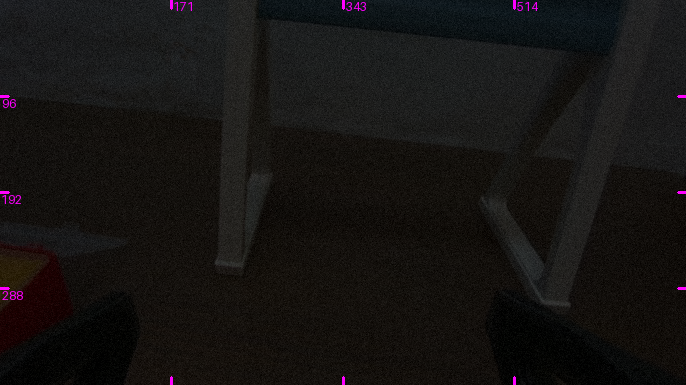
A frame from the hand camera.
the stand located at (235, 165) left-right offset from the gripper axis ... Left by 6.7 centimetres.
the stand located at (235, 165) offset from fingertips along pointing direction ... 20.3 centimetres.
